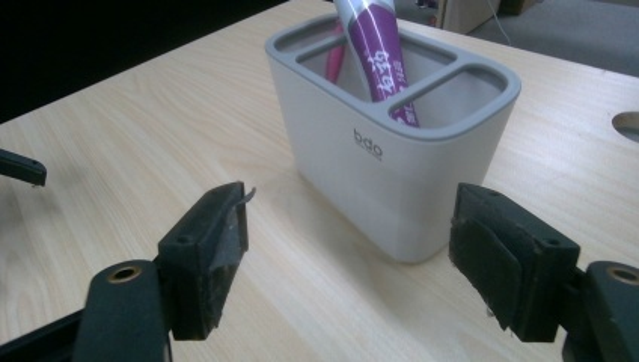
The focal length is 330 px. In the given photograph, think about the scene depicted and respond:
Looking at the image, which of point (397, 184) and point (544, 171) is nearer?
point (397, 184)

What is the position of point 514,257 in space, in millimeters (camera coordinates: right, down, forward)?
(43, 17, 71)

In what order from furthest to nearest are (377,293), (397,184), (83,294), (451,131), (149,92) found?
(149,92) > (83,294) > (377,293) > (397,184) > (451,131)

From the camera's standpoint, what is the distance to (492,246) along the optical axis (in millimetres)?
78

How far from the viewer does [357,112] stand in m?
0.160

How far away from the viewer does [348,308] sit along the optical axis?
0.205m

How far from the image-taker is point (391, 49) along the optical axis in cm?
19.0

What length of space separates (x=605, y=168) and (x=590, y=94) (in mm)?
109

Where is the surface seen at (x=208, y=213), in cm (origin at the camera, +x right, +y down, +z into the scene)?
(-2.6, 0.8, 7.8)

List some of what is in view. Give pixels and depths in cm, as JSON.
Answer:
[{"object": "holder", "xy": [392, 142], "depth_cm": 15.4}, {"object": "tube", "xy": [377, 46], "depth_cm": 19.0}]

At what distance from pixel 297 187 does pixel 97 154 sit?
8.82 inches

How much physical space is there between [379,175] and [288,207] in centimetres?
10.5

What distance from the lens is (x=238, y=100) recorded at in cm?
38.3

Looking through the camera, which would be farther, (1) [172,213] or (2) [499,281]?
(1) [172,213]

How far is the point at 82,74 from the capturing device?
49.2 centimetres

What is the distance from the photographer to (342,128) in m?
0.181

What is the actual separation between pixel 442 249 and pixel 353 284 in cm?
6.6

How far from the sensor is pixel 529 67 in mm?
370
